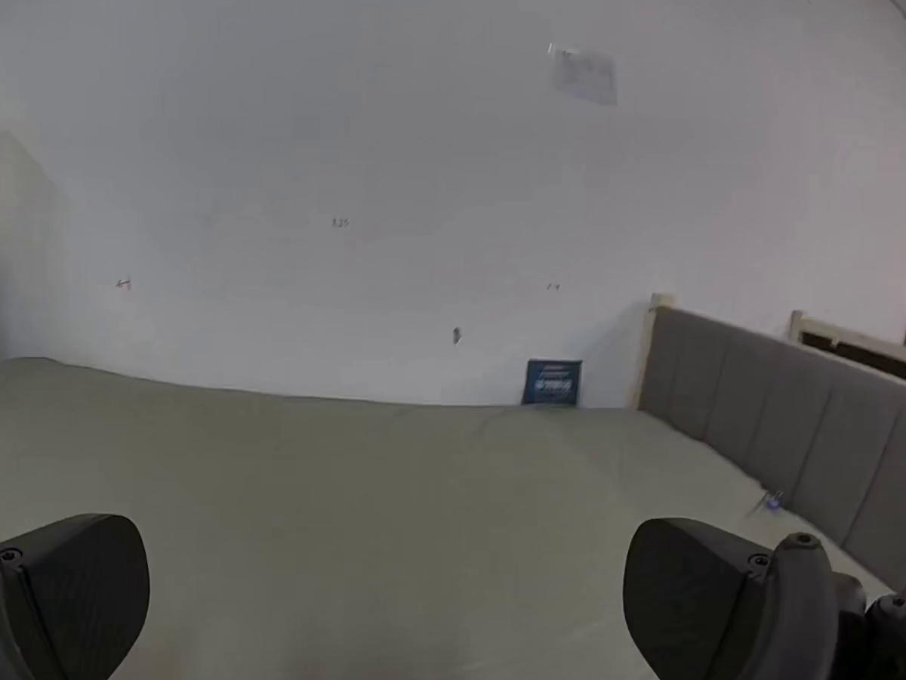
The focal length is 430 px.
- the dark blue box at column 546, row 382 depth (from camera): 47 in
